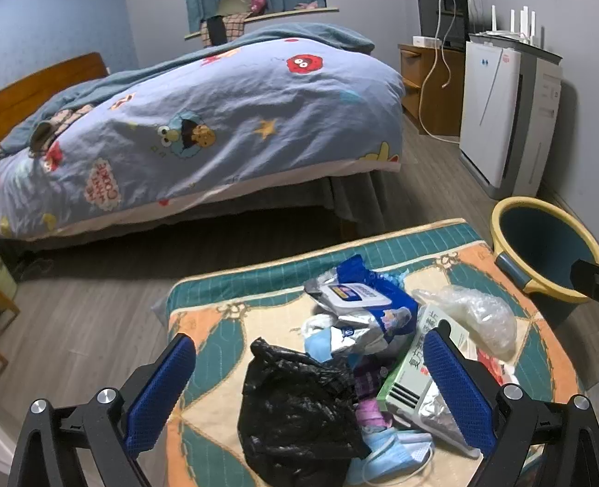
Pixel (268, 380) or pixel (376, 34): which one is farther away from the camera? pixel (376, 34)
What is the depth value of pixel (286, 283)? 40.7 cm
How far away from the viewer does pixel (228, 75) sit? 55.3 cm
Determine whether pixel (225, 179) is located at a distance greater than 30 cm from the camera. yes
Distance from pixel (432, 61) to pixel (268, 380)? 151.8 cm
what is distance of pixel (432, 61) to the camera 110.0 cm
